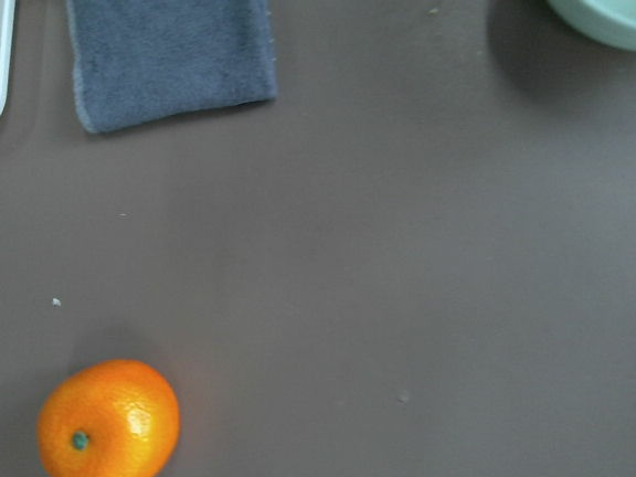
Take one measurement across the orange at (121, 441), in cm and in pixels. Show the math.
Actual size ≈ 6.9 cm
Endpoints: (63, 383), (155, 475)
Size in pixels = √((155 − 63)² + (475 − 383)²) = 130 px
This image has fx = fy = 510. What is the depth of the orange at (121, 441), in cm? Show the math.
Distance from the camera = focal length × actual size ÷ size in pixels = 510 × 6.9 ÷ 130 = 27.1 cm
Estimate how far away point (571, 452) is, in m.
0.267
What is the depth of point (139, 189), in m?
0.319
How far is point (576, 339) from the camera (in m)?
0.269
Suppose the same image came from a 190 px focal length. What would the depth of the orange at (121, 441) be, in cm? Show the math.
Distance from the camera = focal length × actual size ÷ size in pixels = 190 × 6.9 ÷ 130 = 10.1 cm
